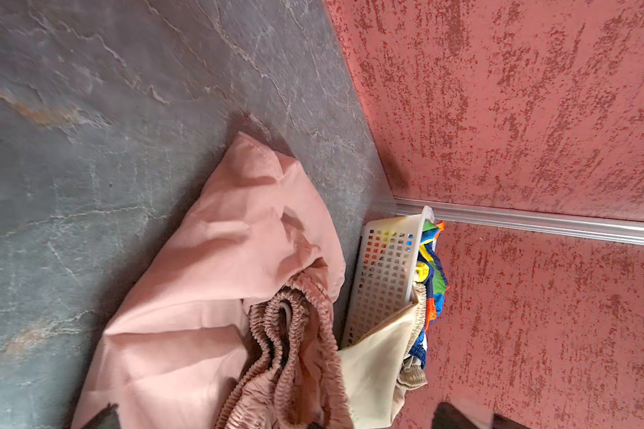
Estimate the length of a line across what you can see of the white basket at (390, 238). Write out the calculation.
Physical size ~ 10.1 cm
Edge pixels: (356, 268), (412, 285)
Apparent size = sqrt((412 - 356)**2 + (285 - 268)**2) = 59 px
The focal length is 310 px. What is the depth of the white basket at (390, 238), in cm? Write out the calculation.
Distance = focal length * physical size / apparent size = 310 * 10.1 / 59 = 53.1 cm
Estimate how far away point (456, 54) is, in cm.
38.5
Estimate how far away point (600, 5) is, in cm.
28.9
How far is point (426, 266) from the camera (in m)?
0.577
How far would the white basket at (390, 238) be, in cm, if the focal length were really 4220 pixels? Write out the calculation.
Distance = focal length * physical size / apparent size = 4220 * 10.1 / 59 = 722.4 cm
